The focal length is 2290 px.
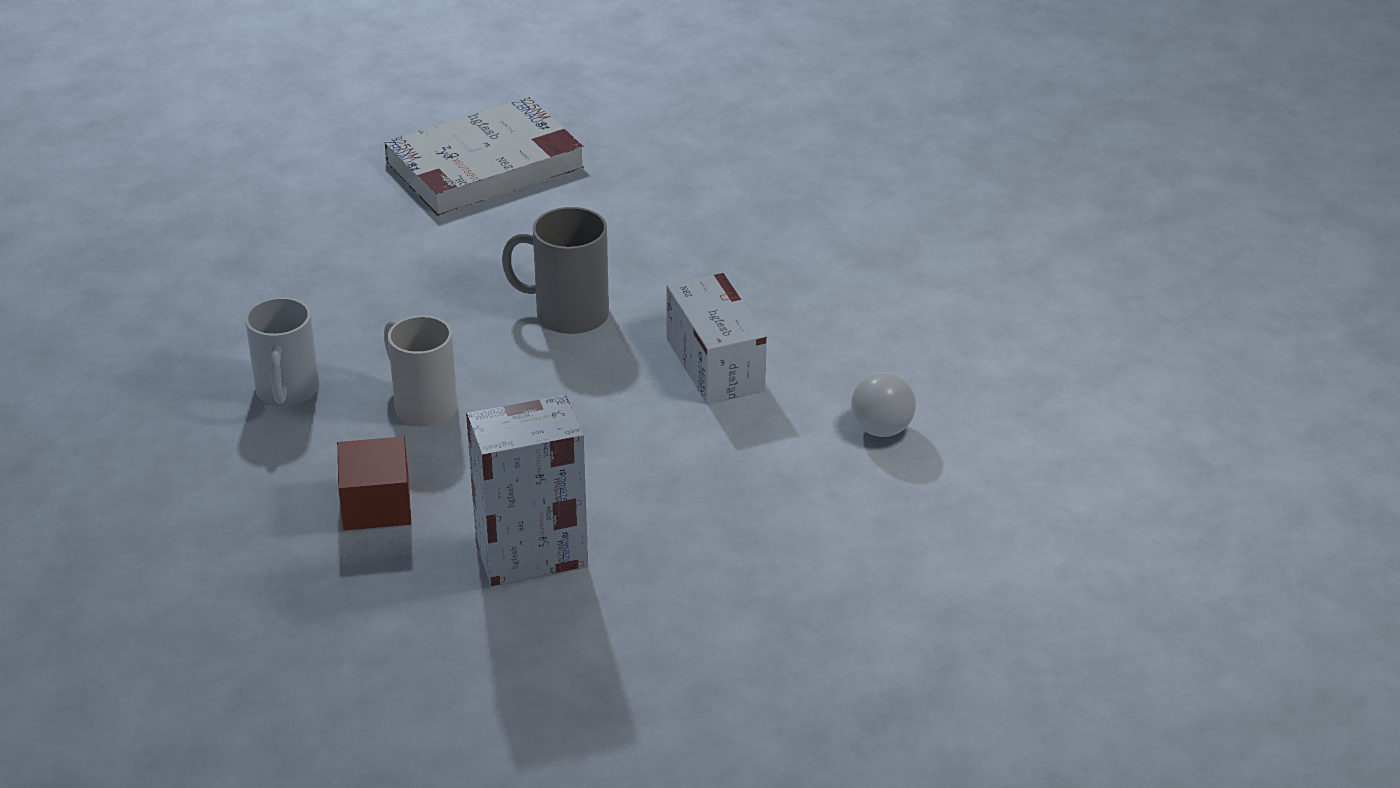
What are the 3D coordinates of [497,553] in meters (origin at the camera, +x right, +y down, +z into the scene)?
(-0.191, 0.150, 2.153)

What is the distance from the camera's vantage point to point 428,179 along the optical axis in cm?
268.2

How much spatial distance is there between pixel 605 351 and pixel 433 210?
34.4 cm

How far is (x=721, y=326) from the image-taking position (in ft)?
7.825

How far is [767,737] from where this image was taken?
6.643ft

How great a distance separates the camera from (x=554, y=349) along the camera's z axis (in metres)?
2.473

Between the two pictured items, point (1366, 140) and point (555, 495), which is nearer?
point (555, 495)

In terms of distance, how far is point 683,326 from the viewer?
241.8 centimetres

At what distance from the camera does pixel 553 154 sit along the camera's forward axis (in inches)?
107.32

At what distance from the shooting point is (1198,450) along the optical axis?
2342 millimetres

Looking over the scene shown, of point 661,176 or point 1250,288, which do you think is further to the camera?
point 661,176

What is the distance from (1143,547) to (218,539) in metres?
0.901

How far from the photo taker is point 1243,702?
206.1cm

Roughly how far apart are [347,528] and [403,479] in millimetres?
78

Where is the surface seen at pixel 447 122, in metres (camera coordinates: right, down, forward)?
(-0.307, -0.330, 2.782)

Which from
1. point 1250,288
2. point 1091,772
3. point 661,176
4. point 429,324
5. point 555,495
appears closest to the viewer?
point 1091,772

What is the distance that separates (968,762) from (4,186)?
1405 millimetres
